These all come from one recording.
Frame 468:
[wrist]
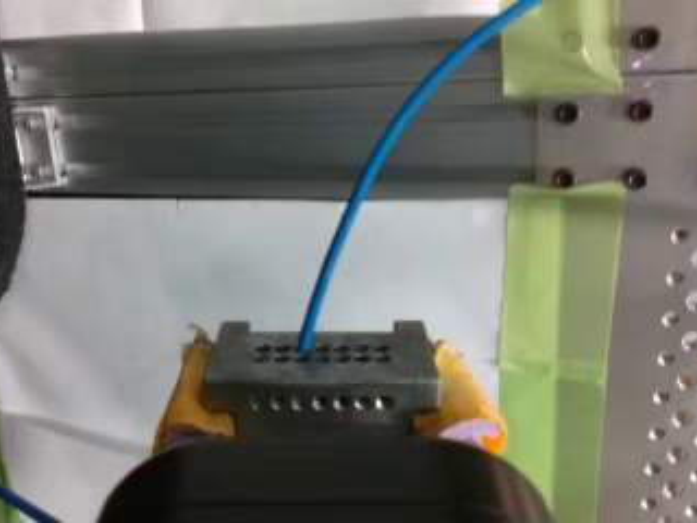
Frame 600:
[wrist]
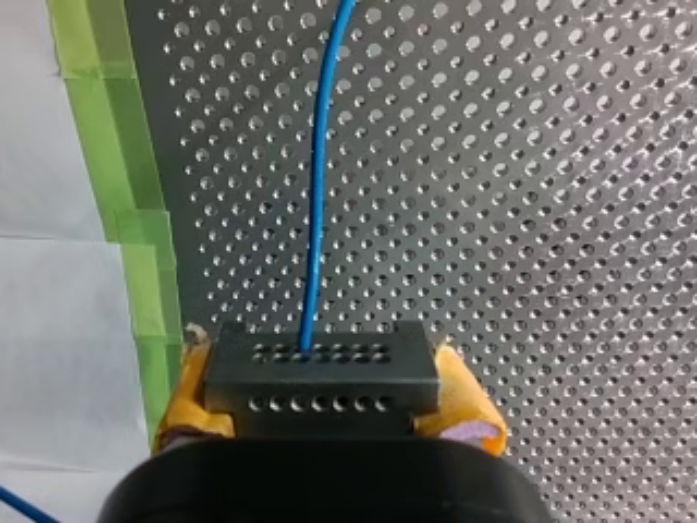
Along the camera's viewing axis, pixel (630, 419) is 52.6 cm out.
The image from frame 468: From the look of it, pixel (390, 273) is 35.1 cm from the camera.
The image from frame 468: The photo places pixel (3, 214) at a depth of 39.9 cm.
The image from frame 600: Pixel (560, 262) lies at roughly 47.0 cm from the camera.
